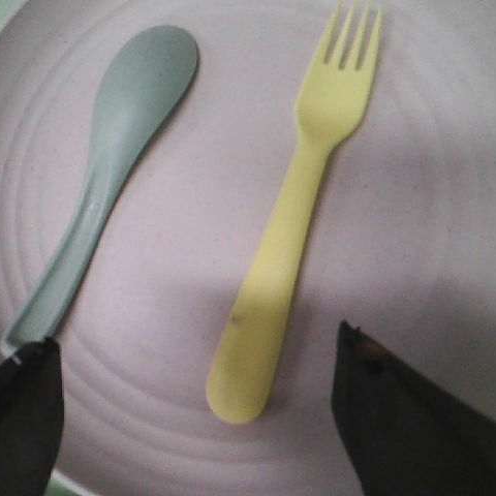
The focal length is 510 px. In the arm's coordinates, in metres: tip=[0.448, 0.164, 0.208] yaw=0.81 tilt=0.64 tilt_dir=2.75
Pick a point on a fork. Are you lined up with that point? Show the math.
Fork: at (334, 95)
Where the gripper would land, going straight down: (247, 368)
Offset right in the picture: about 0.038 m
Offset up in the picture: about 0.100 m
Picture right, in the arm's axes = (cos(yaw), sin(yaw)) = (cos(0.81), sin(0.81)) = (0.689, 0.724)
Picture up, in the arm's axes = (-sin(yaw), cos(yaw)) = (-0.724, 0.689)
Move = offset right * picture right + offset up * picture up = 0.038 * (0.689, 0.724) + 0.100 * (-0.724, 0.689) = (-0.046, 0.096) m
New position = tip + move = (0.448, 0.164) + (-0.046, 0.096) = (0.402, 0.260) m
Length of the move = sqrt((-0.046)^2 + 0.096^2) = 0.106 m
Lined up (within 0.02 m)? 0.106 >= 0.02, so no
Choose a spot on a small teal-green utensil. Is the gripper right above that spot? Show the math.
Small teal-green utensil: at (150, 74)
Where the gripper would land, going straight down: (247, 368)
Offset right in the picture: about -0.032 m
Offset up in the picture: about 0.113 m
Picture right, in the arm's axes = (cos(yaw), sin(yaw)) = (cos(0.81), sin(0.81)) = (0.689, 0.724)
Picture up, in the arm's axes = (-sin(yaw), cos(yaw)) = (-0.724, 0.689)
Move = offset right * picture right + offset up * picture up = -0.032 * (0.689, 0.724) + 0.113 * (-0.724, 0.689) = (-0.104, 0.055) m
New position = tip + move = (0.448, 0.164) + (-0.104, 0.055) = (0.344, 0.219) m
Length of the move = sqrt((-0.104)^2 + 0.055^2) = 0.118 m
Lined up (within 0.02 m)? 0.118 >= 0.02, so no
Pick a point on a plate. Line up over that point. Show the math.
Plate: at (411, 257)
Where the gripper would land, going straight down: (247, 368)
Offset right in the picture: about 0.060 m
Offset up in the picture: about 0.037 m
Picture right, in the arm's axes = (cos(yaw), sin(yaw)) = (cos(0.81), sin(0.81)) = (0.689, 0.724)
Picture up, in the arm's axes = (-sin(yaw), cos(yaw)) = (-0.724, 0.689)
Move = offset right * picture right + offset up * picture up = 0.060 * (0.689, 0.724) + 0.037 * (-0.724, 0.689) = (0.015, 0.069) m
New position = tip + move = (0.448, 0.164) + (0.015, 0.069) = (0.463, 0.233) m
Length of the move = sqrt(0.015^2 + 0.069^2) = 0.071 m
Already lined up (within 0.02 m)? 0.071 >= 0.02, so no
